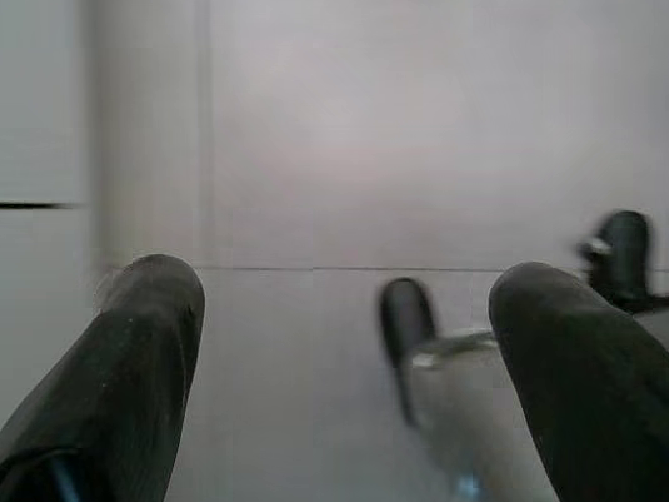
Input: Let me check the distance from the surface at (120, 281) to the surface at (1, 205). I need it in mm. Answer in a sentence.
Output: The real-world distance between the surface at (120, 281) and the surface at (1, 205) is approximately 330 millimeters.
Input: What's the 3D distance the surface at (8, 447) to the surface at (185, 289) (mm)? Answer in a sentence.
Output: The distance of the surface at (8, 447) from the surface at (185, 289) is about 39 millimeters.
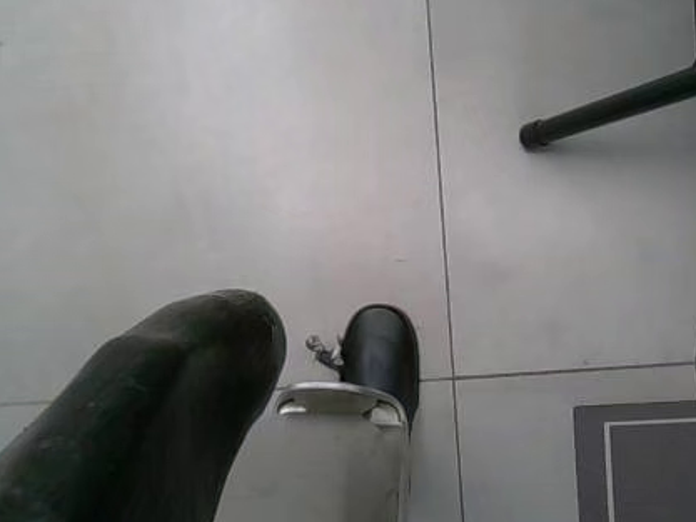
Input: Let me check the distance from the surface at (523, 346) to the surface at (9, 321). I need it in mm. Answer in a sentence.
Output: The real-world distance between the surface at (523, 346) and the surface at (9, 321) is approximately 476 millimeters.
Input: What's the 3D distance the surface at (461, 287) to the surface at (332, 209) (mm)? Answer in a sentence.
Output: The distance of the surface at (461, 287) from the surface at (332, 209) is about 138 millimeters.
